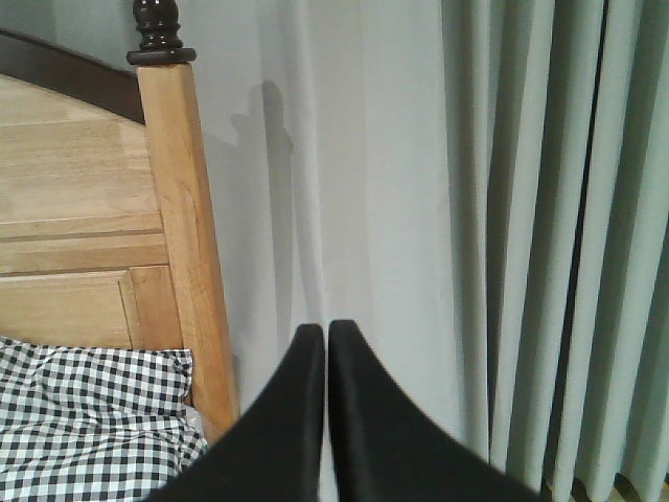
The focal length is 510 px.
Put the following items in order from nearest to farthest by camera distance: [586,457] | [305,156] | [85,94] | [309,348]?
1. [309,348]
2. [85,94]
3. [305,156]
4. [586,457]

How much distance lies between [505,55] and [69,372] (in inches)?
34.51

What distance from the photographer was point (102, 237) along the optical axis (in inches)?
30.97

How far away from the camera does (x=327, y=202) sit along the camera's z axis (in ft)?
2.74

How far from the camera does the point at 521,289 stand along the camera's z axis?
3.298 ft

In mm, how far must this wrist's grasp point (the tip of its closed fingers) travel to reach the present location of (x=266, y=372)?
867

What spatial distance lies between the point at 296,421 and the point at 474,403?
43.23 inches

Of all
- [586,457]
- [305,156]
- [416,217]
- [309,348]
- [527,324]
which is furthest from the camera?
[586,457]

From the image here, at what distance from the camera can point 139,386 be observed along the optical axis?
802 millimetres

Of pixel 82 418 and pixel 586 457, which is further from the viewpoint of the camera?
pixel 586 457

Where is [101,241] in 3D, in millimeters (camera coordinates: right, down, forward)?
(-334, 18, 788)

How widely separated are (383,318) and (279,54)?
47.7cm

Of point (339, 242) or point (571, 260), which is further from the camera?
point (571, 260)

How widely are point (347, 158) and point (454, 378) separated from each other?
43.6 cm

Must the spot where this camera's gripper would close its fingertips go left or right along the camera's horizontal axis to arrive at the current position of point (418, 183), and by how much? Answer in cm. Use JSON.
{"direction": "right", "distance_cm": 15.8}

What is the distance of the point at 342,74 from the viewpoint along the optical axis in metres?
0.81

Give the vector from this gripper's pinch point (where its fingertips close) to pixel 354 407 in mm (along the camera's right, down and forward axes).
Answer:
(5, -2, -38)

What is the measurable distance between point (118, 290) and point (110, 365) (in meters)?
0.12

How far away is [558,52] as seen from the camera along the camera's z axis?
2.968 feet

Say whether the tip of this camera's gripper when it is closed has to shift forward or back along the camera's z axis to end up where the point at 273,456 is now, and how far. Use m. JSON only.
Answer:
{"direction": "back", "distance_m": 0.052}

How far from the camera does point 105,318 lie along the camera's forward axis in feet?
2.72

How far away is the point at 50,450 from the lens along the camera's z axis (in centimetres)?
68.9

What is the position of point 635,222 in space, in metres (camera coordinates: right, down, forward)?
(0.579, -0.013, 0.976)

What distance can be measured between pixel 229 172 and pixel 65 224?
266 millimetres

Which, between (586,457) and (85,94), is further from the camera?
(586,457)

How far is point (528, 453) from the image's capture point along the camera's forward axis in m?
1.14

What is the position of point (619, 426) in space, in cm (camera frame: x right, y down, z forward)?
(62.8, 41.9, 111.4)
